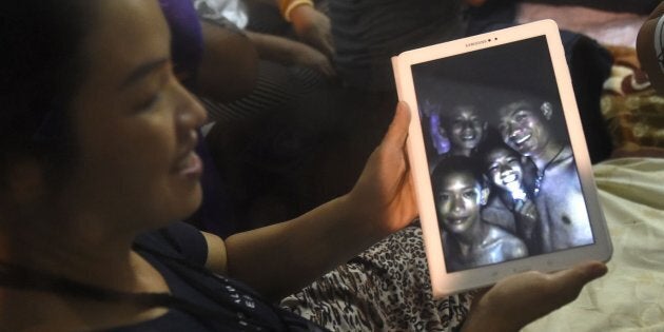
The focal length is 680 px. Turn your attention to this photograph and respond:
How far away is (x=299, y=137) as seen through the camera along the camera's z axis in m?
0.86

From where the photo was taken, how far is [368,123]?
82cm

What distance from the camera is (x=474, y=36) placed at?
1.96 feet

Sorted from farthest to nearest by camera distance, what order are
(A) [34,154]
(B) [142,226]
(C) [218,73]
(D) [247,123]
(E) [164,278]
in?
(D) [247,123], (C) [218,73], (E) [164,278], (B) [142,226], (A) [34,154]

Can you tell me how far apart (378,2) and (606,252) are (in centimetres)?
46

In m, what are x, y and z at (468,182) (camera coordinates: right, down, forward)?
(0.11, 0.01, 0.57)

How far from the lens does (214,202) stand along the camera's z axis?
705 millimetres

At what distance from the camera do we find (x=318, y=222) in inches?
26.3

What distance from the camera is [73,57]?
338 millimetres

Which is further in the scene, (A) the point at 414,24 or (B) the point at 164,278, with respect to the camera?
(A) the point at 414,24

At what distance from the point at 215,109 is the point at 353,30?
308mm

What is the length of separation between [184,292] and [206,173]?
132 millimetres

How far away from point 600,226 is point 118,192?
363 mm

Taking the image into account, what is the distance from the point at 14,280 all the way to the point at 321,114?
20.2 inches

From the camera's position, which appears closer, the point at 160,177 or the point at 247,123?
the point at 160,177

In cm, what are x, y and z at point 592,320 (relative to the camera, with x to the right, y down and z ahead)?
(27, 16, 72)

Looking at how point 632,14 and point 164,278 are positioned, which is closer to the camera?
point 164,278

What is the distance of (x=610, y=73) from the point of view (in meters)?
1.06

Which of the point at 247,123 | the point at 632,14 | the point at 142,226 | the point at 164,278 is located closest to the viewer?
the point at 142,226

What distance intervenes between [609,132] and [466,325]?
21.8 inches

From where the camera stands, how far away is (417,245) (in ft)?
2.37

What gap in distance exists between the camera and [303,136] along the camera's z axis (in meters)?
0.86

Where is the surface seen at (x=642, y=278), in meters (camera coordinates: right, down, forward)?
(0.34, 0.12, 0.75)
